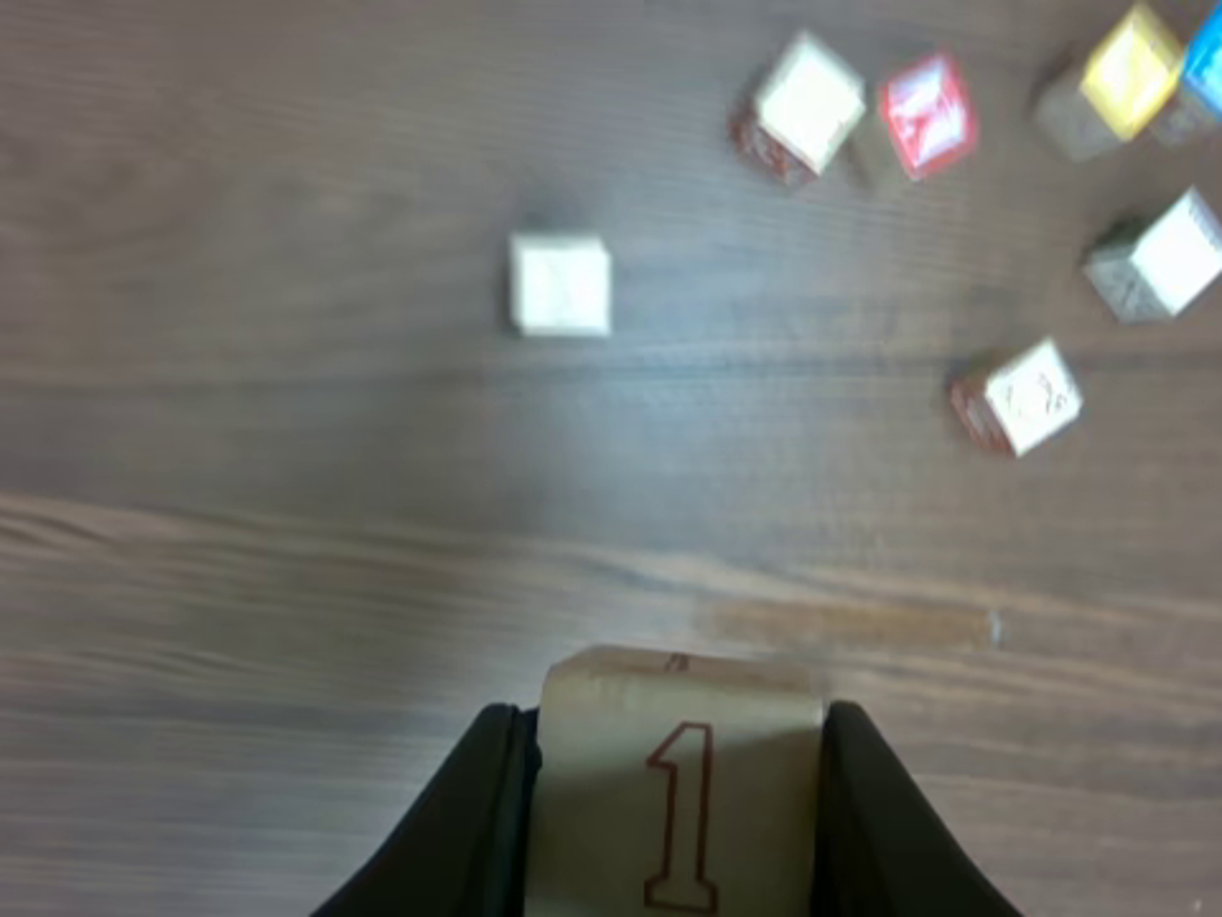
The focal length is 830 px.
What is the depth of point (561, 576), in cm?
31.9
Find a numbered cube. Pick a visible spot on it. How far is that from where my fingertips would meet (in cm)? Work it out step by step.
Where the fingertips would meet: pixel (639, 753), depth ≈ 9.5 cm
Numbered cube: pixel (1014, 398), depth ≈ 30.5 cm
Ahead = object depth - fingertip depth = 30.5 - 9.5 = 21.0 cm
Right of the fingertips ≈ 13.7 cm
Down from the fingertips ≈ -5.7 cm
Distance = sqrt(ahead^2 + right^2 + down^2) = sqrt(21.0^2 + 13.7^2 + (-5.7)^2) = 25.7 cm
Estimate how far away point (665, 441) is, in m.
0.319
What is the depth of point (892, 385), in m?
0.329
